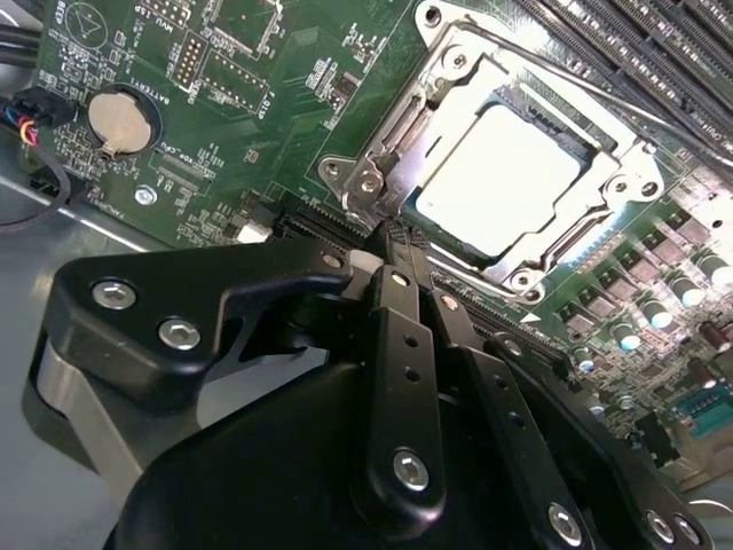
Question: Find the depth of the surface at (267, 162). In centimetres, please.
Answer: 15.6 centimeters

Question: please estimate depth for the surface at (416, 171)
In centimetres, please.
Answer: 14.8 centimeters

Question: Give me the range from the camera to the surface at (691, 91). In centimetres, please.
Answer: 13.6 centimeters

